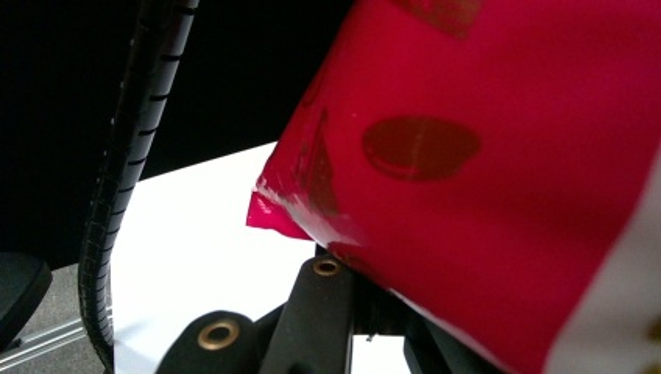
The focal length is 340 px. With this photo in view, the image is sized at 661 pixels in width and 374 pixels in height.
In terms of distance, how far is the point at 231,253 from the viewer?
0.873 ft

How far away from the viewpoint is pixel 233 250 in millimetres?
269

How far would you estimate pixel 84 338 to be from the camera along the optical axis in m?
0.99

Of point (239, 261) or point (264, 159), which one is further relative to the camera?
point (264, 159)

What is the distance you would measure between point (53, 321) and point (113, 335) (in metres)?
1.16

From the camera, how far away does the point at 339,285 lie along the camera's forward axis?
0.246ft

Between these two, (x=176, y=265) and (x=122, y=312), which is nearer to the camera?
(x=122, y=312)

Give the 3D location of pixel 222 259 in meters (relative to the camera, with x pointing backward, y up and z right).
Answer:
(-0.261, -0.056, -0.083)

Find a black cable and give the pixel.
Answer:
[133,170]

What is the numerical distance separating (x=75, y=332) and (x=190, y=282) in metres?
1.08

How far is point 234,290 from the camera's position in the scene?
0.23 meters

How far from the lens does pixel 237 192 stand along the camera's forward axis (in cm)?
34.1

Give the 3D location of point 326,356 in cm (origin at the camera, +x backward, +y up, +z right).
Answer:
(-5.5, -2.8, -0.1)

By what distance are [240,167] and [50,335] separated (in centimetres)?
106.8

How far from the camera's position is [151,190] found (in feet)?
1.18

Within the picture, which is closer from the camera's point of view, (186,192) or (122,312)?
(122,312)

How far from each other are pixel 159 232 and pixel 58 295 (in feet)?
3.88

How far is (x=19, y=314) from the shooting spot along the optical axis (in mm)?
218

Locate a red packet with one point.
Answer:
[482,194]
